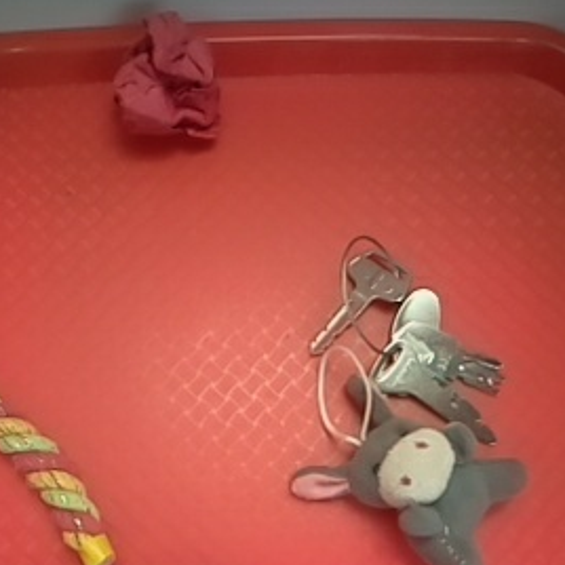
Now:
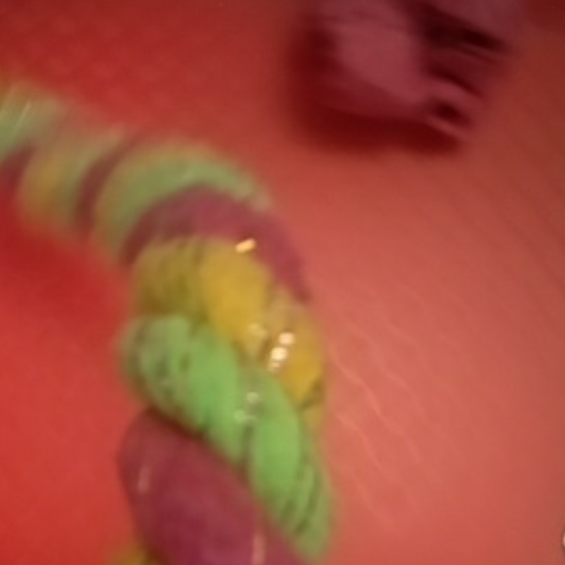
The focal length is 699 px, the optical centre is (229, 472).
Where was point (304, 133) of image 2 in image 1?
[125, 152]
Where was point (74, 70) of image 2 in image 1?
out of view
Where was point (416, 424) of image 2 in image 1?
[210, 294]
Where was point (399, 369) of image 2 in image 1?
[195, 266]
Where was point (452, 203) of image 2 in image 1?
[211, 175]
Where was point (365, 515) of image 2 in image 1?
[189, 348]
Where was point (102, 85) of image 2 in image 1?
[13, 144]
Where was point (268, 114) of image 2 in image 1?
[104, 146]
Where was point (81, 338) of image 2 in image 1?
[16, 275]
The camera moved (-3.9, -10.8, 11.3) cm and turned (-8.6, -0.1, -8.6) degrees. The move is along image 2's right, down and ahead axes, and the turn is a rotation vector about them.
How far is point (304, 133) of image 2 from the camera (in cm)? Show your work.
Same point in image 1: (125, 152)
Lens distortion: small
With the camera's turn undone = (125, 152) rotated by (8.6, 0.1, 8.6) degrees = (179, 2)
Parallax in y = 2 − 133 = -131 px
Pixels from centre = 2 − 472 = -470 px
Depth = (focal length × move down − pixels from centre × move ahead) / parallax = (699 × (-10.8) − (-470) × 11.3) / (-131) = (-7549.2 − (-5311)) / (-131) = -2238.2 / (-131) = 17.1 cm
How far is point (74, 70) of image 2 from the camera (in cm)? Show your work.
Same point in image 1: out of view, so can't triangulate
Depth by eye ≈ 16.1 cm
